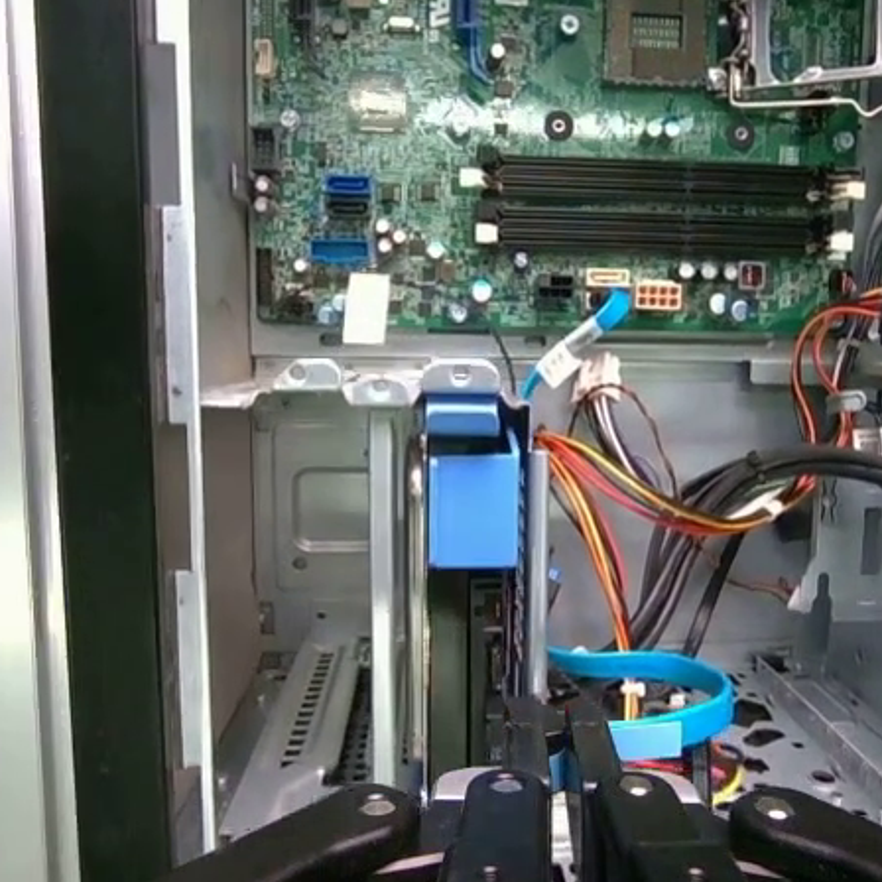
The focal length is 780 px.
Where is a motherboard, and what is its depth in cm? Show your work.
Pixel: (499, 130)
Opposite edges: (251, 140), (857, 140)
Size in the image = 857 − 251 = 606 px
Actual size ≈ 24.4 cm
Distance from the camera = focal length × actual size / size in the image = 780 × 24.4 / 606 = 31.4 cm
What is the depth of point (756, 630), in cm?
35.7
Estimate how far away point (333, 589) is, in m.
0.338
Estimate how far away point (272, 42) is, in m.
0.299
